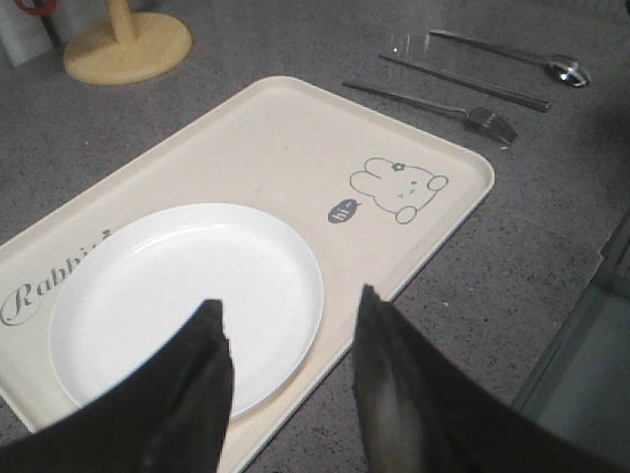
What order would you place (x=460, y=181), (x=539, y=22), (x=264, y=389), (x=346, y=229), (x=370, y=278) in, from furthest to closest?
(x=539, y=22), (x=460, y=181), (x=346, y=229), (x=370, y=278), (x=264, y=389)

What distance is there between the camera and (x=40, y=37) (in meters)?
0.655

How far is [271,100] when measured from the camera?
1.861 ft

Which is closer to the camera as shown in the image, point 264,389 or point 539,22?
point 264,389

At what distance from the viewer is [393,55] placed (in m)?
0.618

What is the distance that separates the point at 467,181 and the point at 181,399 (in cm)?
42.1

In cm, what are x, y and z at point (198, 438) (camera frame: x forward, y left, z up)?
(9.1, 1.9, -3.2)

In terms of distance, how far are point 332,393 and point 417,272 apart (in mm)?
112

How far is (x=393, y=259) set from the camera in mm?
417

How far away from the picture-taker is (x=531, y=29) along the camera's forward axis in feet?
2.095

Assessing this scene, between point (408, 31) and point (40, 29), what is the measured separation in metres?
0.437

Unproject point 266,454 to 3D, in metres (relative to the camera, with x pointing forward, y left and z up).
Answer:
(0.328, 0.028, -0.125)

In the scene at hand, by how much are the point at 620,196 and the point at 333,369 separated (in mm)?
274

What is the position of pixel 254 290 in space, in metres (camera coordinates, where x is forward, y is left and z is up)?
(0.398, 0.043, -0.038)

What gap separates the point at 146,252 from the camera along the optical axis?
0.424m

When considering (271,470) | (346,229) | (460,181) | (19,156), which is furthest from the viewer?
(19,156)

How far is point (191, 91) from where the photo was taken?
591 mm

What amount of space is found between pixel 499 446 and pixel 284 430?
0.284 metres

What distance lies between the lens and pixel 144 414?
0.075 meters

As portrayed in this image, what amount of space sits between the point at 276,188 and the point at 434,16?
349 mm

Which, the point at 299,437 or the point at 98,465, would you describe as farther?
the point at 299,437

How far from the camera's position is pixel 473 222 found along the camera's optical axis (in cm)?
44.1

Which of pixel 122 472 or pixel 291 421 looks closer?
pixel 122 472
